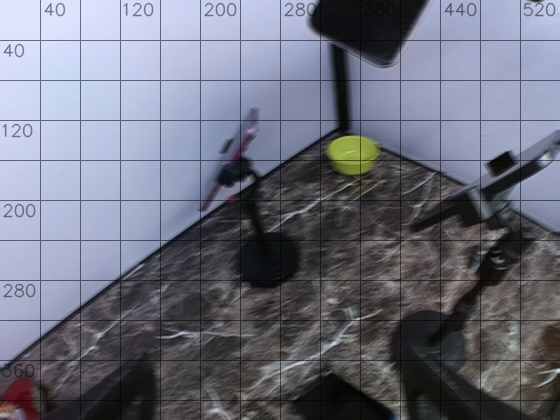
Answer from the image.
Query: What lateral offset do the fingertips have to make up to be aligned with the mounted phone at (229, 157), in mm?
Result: 57 left
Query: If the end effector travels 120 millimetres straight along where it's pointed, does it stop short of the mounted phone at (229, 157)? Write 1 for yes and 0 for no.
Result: 1
